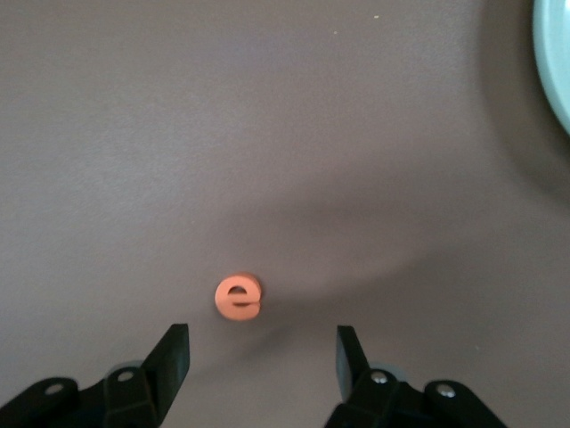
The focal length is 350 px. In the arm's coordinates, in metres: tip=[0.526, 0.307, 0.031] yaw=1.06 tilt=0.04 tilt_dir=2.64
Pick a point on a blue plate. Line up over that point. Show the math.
Blue plate: pixel (550, 24)
Going straight down, the gripper lands at: (268, 313)
Error right in the picture ~ 0.134 m
Error up in the picture ~ 0.147 m
Picture right, in the arm's axes = (cos(yaw), sin(yaw)) = (cos(1.06), sin(1.06)) = (0.489, 0.872)
Picture up, in the arm's axes = (-sin(yaw), cos(yaw)) = (-0.872, 0.489)
Move = error right * picture right + error up * picture up = 0.134 * (0.489, 0.872) + 0.147 * (-0.872, 0.489) = (-0.063, 0.189) m
New position = tip + move = (0.526, 0.307) + (-0.063, 0.189) = (0.463, 0.496) m
Length of the move = sqrt((-0.063)**2 + 0.189**2) = 0.199 m
Lined up before moving (within 0.02 m)? 0.199 >= 0.02, so no
